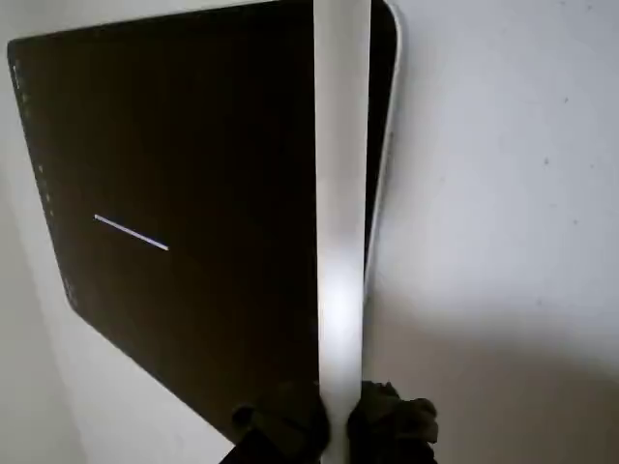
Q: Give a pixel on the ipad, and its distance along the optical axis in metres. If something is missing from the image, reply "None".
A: (193,146), 0.153 m
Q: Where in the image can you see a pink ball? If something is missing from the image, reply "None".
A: None
